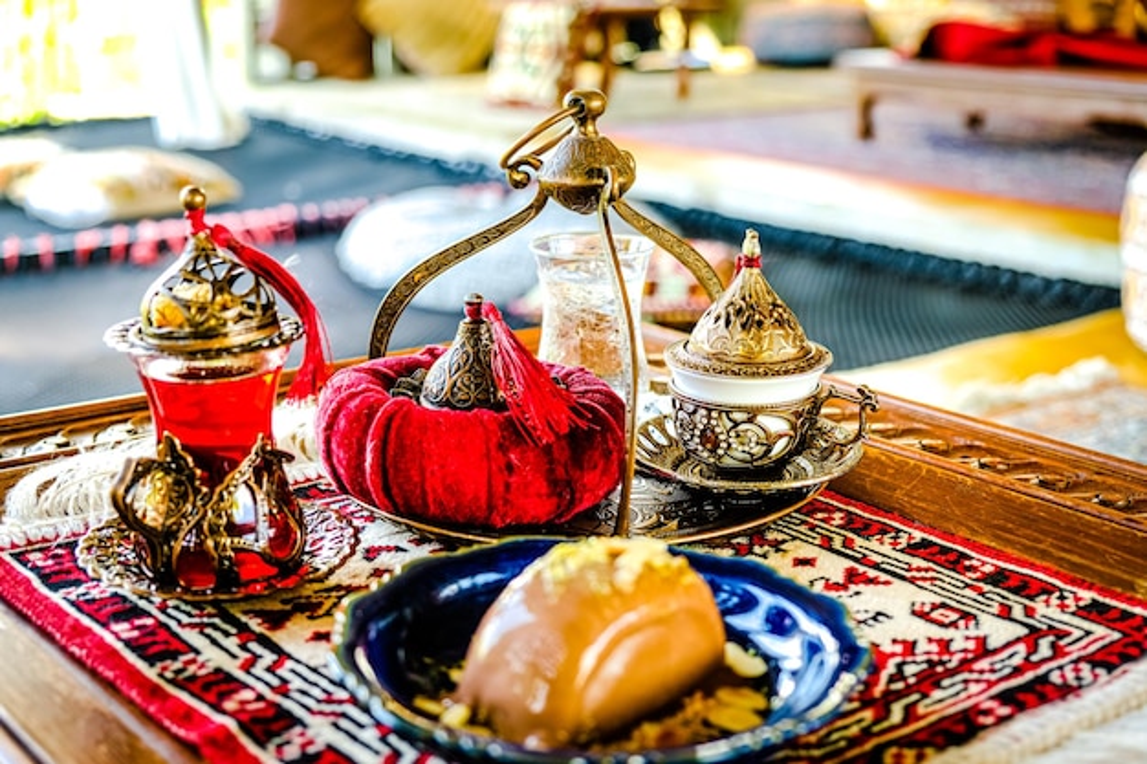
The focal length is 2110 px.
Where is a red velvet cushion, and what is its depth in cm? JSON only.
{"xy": [464, 451], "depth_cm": 80.0}
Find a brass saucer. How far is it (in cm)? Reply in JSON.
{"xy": [134, 578], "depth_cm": 80.1}
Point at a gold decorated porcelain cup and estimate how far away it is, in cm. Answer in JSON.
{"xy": [750, 376], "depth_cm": 83.7}
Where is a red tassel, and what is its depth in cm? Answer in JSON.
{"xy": [294, 297], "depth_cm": 80.5}
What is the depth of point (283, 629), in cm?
76.8
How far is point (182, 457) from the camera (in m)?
0.780
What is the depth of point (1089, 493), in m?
0.904
